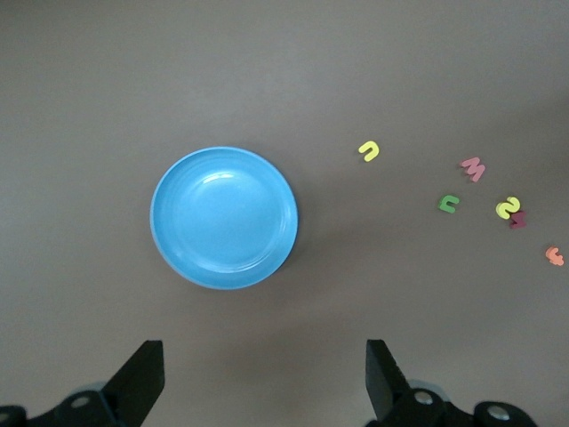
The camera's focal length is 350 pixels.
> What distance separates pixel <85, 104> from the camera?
Approx. 44.9 centimeters
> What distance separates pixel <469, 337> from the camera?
Approx. 54.6 centimeters
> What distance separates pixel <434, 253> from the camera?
Approx. 51.4 centimeters
